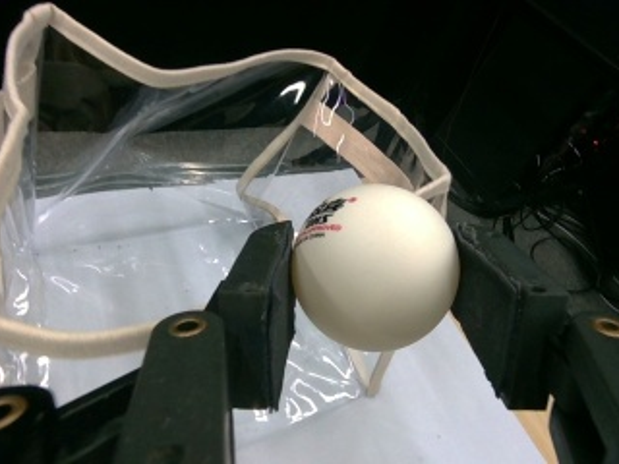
[request] Teleop here, how wide is the white ping-pong ball so I can set the jaws (cm)? No need to be exact. Reply in plain English.
[reply] 4 cm or so.
